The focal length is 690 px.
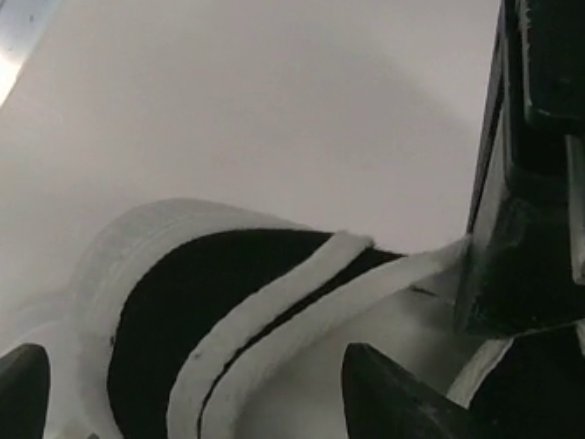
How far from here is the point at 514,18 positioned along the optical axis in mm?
117

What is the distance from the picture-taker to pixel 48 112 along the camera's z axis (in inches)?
11.19

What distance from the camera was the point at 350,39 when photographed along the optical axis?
34.2 cm

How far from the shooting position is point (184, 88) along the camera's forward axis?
0.309 meters

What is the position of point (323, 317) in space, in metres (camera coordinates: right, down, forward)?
(0.007, 0.022, 0.158)

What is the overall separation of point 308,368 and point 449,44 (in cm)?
24.7

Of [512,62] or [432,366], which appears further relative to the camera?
[432,366]

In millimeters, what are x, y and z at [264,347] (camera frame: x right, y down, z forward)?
(-7, 29, 156)

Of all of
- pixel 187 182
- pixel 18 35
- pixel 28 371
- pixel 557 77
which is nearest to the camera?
pixel 557 77

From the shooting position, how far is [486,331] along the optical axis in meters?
0.165

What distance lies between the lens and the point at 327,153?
0.347 meters

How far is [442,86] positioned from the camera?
14.60 inches

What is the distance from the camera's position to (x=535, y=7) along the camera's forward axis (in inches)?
3.98

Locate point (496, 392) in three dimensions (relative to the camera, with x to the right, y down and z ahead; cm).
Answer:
(4.9, 4.2, 16.9)

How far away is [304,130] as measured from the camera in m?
0.340

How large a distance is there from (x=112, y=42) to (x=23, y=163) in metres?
0.064

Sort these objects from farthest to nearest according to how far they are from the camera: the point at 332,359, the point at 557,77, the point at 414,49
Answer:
the point at 414,49 → the point at 332,359 → the point at 557,77

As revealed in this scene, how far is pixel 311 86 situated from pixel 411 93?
0.057 m

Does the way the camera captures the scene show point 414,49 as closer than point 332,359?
No

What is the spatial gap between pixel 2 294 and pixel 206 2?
158 millimetres

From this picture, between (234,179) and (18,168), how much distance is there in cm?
10.0

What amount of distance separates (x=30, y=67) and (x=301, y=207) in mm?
143

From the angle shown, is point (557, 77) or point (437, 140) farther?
point (437, 140)
